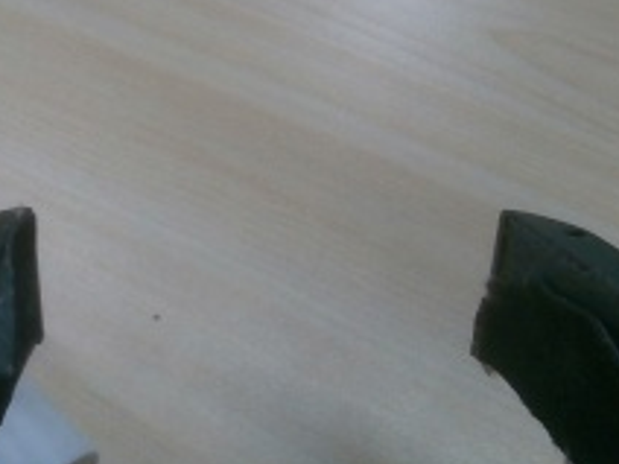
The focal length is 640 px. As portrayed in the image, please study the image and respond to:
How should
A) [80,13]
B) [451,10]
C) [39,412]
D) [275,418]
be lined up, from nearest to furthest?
[39,412] → [275,418] → [80,13] → [451,10]

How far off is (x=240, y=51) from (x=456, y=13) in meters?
0.075

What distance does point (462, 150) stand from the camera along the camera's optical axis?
19.0 cm

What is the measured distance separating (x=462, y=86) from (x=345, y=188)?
5.6 centimetres

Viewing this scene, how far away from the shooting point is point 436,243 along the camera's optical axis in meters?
0.173

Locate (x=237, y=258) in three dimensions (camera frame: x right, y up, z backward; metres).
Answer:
(-0.019, -0.007, -0.161)

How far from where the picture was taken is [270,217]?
6.61 inches

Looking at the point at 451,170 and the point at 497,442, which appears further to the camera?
the point at 451,170

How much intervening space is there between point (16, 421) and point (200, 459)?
42 millimetres

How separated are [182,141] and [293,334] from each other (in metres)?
0.063

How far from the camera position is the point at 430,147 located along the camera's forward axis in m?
0.189

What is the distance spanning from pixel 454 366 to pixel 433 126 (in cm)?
7.1

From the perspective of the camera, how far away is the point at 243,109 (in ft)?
0.605

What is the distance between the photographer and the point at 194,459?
135mm

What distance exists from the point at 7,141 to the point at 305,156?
3.30 inches

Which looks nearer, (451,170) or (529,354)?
(529,354)

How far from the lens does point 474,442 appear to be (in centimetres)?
14.9

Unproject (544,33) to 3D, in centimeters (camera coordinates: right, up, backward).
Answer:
(7.6, 6.5, -22.0)

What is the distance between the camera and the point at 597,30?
225mm

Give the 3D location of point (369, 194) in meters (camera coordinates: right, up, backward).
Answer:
(0.015, 0.010, -0.177)

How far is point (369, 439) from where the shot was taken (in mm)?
145

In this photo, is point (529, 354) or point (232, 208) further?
point (232, 208)

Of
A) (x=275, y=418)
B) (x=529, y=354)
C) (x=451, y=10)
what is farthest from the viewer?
(x=451, y=10)
